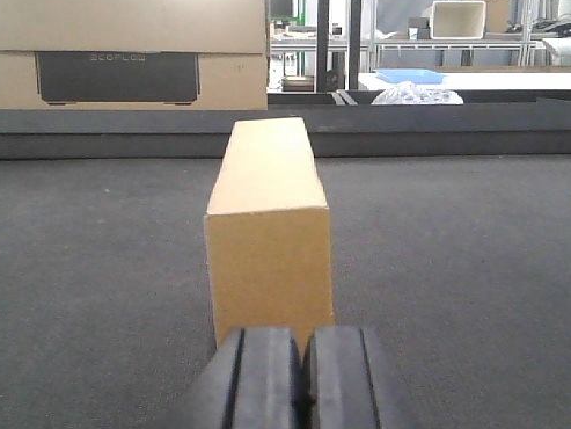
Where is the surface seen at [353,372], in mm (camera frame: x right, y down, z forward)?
(11, 26, 96)

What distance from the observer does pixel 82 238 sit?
0.620 meters

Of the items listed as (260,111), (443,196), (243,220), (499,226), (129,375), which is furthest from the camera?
(260,111)

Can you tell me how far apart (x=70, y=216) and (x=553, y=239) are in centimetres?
54.6

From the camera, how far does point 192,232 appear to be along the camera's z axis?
24.91 inches

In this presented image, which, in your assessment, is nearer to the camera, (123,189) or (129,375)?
(129,375)

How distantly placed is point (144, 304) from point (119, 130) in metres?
0.506

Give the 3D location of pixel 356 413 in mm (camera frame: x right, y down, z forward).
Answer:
(11, 30, 87)

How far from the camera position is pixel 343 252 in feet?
1.918

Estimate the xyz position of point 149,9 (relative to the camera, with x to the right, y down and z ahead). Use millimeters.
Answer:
(-211, -320, 894)

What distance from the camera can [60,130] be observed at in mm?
917

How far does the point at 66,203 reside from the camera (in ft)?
2.401

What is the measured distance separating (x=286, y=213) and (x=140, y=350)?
0.223 m

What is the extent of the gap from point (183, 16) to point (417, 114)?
40.8 cm

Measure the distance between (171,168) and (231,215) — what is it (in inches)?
25.74

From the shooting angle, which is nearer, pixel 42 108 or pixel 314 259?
pixel 314 259

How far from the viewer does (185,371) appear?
393 mm

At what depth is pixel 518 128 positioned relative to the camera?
95.4 cm

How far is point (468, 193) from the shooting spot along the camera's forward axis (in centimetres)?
76.2

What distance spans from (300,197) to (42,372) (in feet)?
0.807

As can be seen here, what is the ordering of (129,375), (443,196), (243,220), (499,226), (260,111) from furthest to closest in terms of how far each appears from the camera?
(260,111) → (443,196) → (499,226) → (129,375) → (243,220)

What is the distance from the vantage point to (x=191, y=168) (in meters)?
0.879

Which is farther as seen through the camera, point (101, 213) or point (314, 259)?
point (101, 213)
